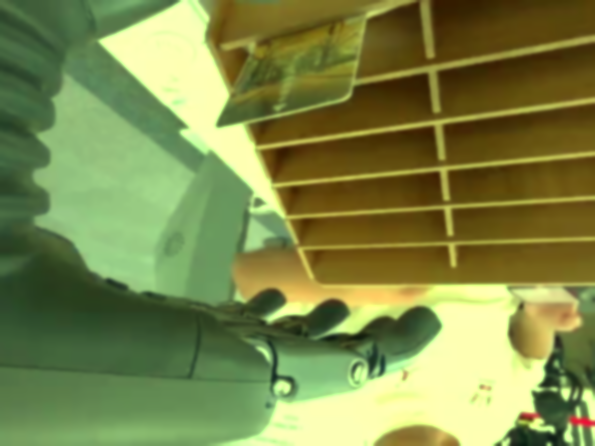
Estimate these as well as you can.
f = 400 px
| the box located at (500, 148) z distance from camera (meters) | 0.191 |
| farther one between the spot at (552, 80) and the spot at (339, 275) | spot at (339, 275) |
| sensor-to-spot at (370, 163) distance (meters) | 0.219 |
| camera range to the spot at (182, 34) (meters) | 0.242 |
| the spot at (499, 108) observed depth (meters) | 0.174 |
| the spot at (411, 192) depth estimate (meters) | 0.227 |
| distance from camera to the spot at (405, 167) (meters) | 0.208 |
